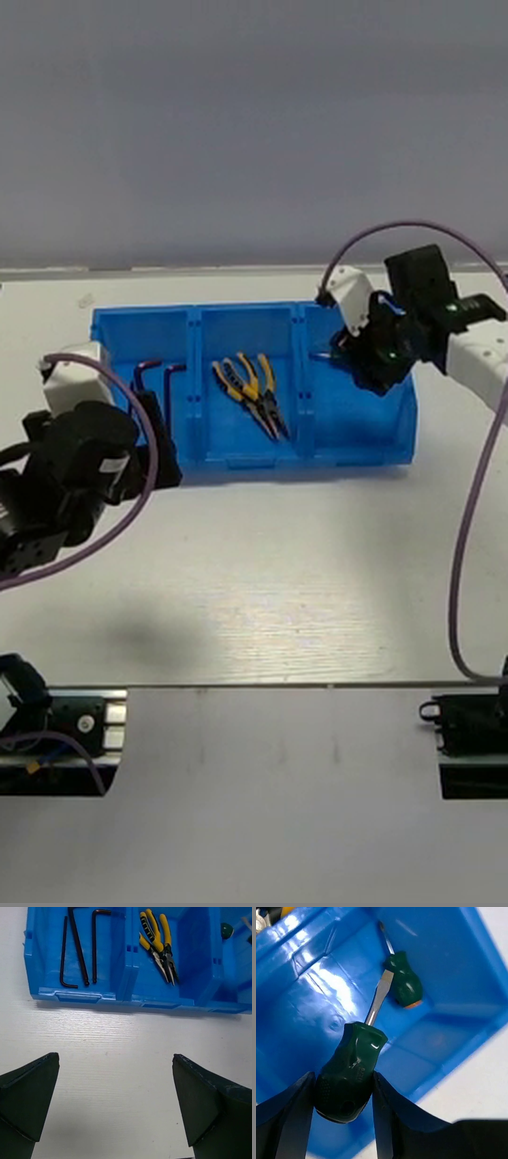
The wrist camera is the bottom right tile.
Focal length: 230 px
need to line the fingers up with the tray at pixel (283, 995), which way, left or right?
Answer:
Easy: left.
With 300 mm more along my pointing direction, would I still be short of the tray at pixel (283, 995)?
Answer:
no
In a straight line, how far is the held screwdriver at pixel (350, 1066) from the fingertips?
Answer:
18 mm in a straight line.
